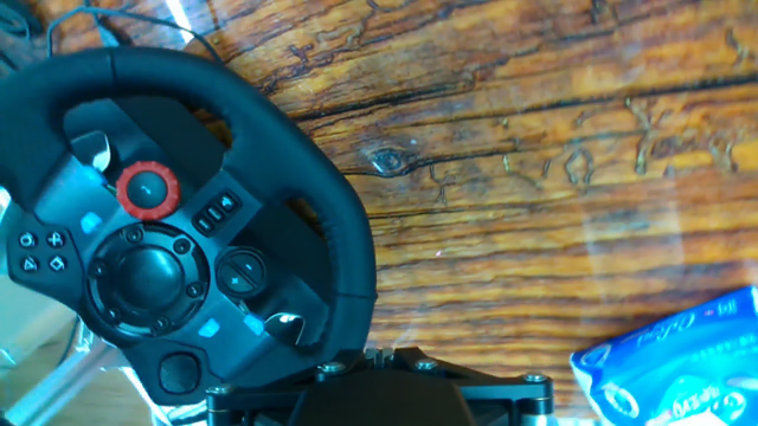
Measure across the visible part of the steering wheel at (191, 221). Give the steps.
Actual span ≈ 20.9 cm
Edge pixels: (8, 238), (362, 207)
Apparent span = sqrt((362 - 8)^2 + (238 - 207)^2) = 355 px
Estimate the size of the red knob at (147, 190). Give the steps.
Actual span ≈ 3.6 cm
Edge pixels: (117, 195), (179, 186)
Apparent span = sqrt((179 - 117)^2 + (195 - 186)^2) = 63 px
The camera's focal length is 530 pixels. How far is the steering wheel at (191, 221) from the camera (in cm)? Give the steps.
Distance from the camera = focal length * actual span / apparent span = 530 * 20.9 / 355 = 31.2 cm
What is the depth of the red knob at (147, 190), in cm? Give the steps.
Distance from the camera = focal length * actual span / apparent span = 530 * 3.6 / 63 = 30.3 cm
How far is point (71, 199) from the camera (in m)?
0.321
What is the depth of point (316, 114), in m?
0.422
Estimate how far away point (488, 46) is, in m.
0.347
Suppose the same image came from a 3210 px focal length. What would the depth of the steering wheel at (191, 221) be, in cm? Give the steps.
Distance from the camera = focal length * actual span / apparent span = 3210 * 20.9 / 355 = 189.0 cm
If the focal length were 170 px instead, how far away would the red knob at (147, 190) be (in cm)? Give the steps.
Distance from the camera = focal length * actual span / apparent span = 170 * 3.6 / 63 = 9.7 cm
